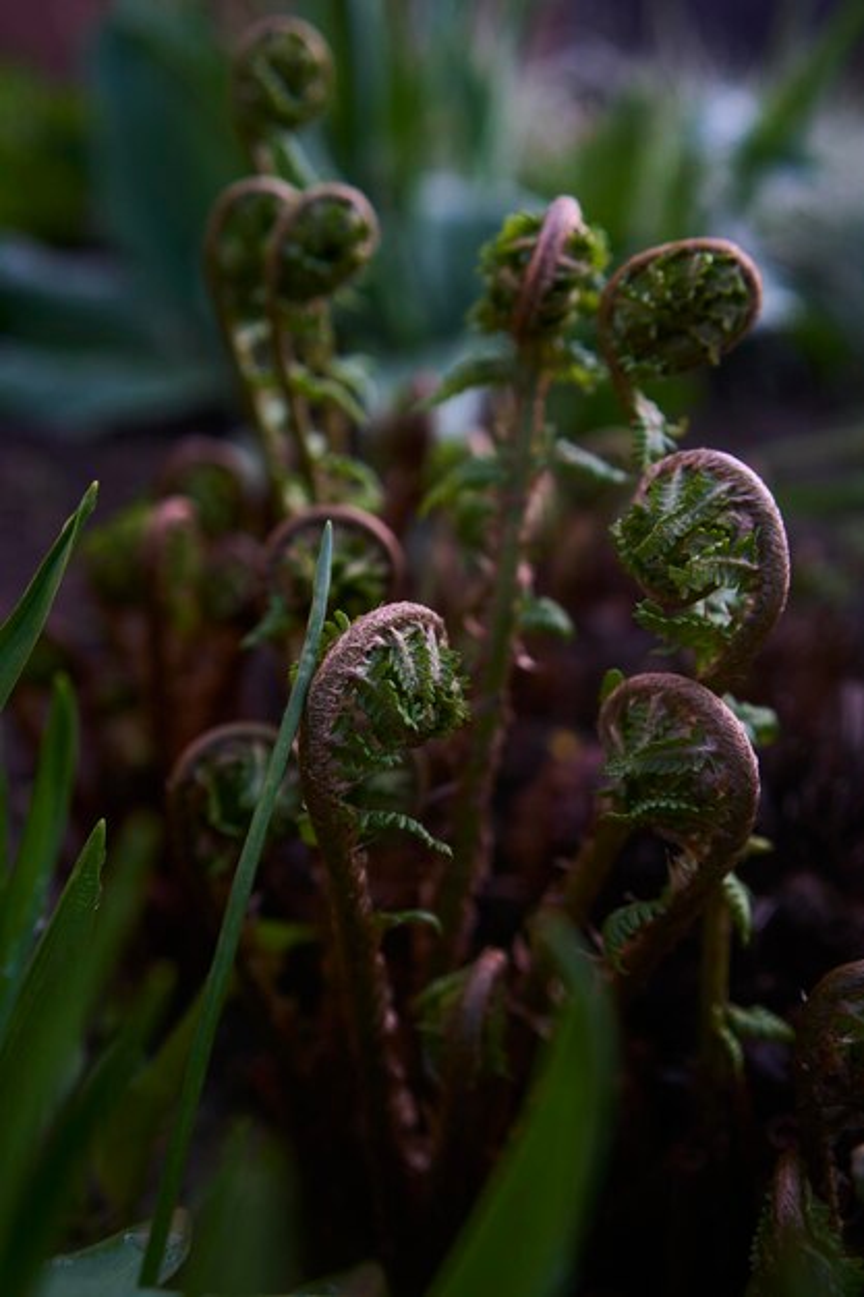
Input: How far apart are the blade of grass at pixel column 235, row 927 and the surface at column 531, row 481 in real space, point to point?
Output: 16.0 centimeters
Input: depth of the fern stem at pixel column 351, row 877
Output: 43.8 centimeters
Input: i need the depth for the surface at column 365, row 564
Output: 50.4 centimeters
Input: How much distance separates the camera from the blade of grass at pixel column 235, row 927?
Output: 39.0 centimeters
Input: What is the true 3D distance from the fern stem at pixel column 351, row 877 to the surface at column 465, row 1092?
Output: 6.4 centimeters
